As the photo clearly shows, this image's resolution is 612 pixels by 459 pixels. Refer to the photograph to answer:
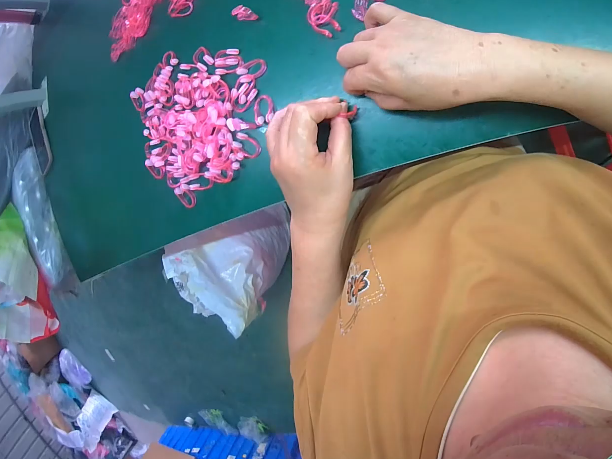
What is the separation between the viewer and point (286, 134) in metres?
0.27

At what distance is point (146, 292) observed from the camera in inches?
70.17

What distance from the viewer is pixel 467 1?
223 mm

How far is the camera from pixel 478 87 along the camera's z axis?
18.9 centimetres

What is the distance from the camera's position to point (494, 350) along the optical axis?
145 millimetres

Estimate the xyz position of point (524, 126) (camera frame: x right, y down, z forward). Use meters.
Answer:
(0.229, -0.115, 0.252)

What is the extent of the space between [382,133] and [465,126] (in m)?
0.09

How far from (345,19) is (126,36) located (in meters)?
0.35

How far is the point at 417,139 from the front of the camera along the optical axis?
29.4 centimetres

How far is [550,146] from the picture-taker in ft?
2.57

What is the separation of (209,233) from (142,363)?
7.203 feet

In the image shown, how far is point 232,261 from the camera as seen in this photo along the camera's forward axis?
2.869ft

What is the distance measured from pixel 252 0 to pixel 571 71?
13.90 inches

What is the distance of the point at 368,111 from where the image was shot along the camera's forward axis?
1.000 ft

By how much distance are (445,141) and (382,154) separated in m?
0.07

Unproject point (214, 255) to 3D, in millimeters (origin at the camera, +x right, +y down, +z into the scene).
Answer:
(-275, 75, 876)

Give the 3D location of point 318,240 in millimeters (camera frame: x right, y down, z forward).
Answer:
(12, 11, 308)
